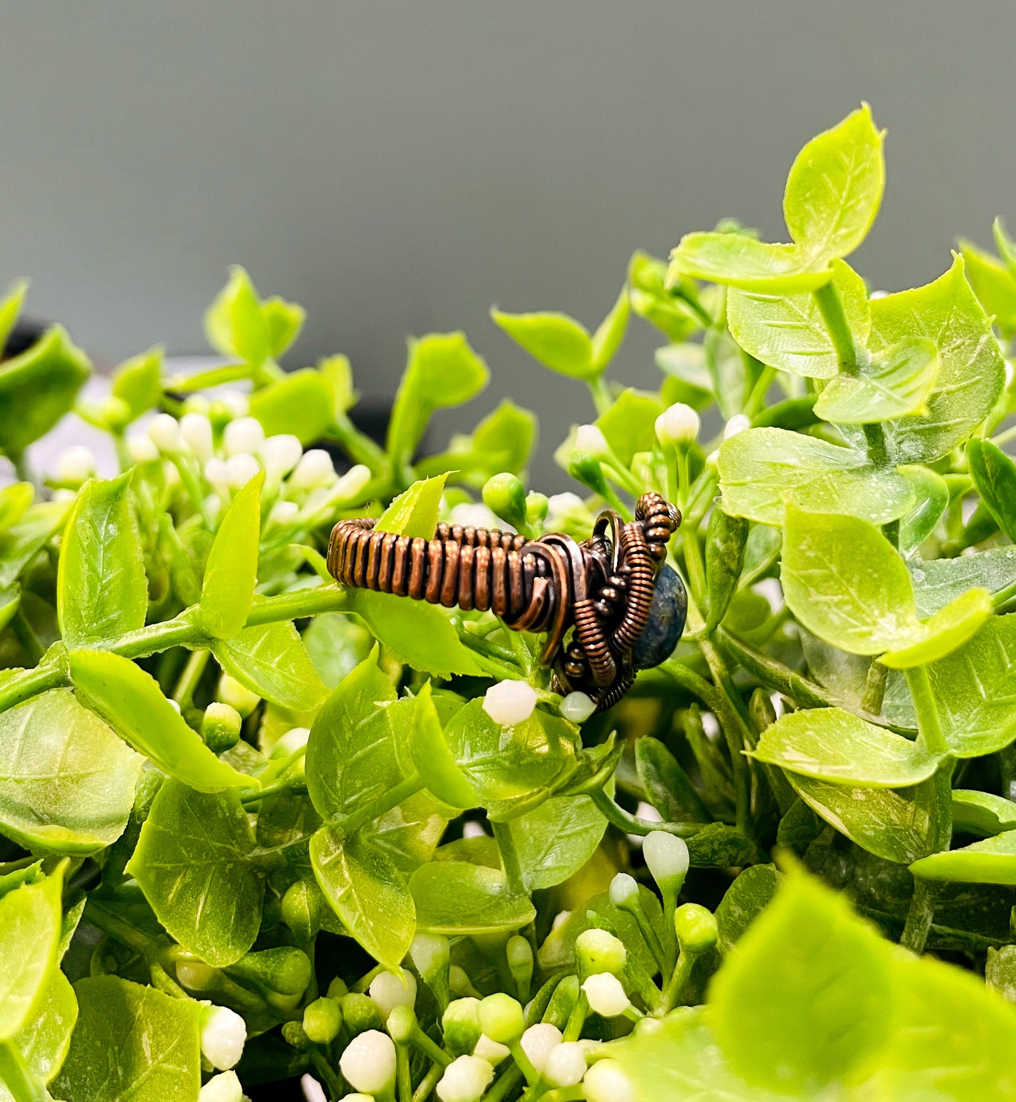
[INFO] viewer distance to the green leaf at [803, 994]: 0.078 m
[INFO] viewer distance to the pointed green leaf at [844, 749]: 0.104 m
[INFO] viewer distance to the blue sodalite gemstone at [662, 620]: 0.117 m
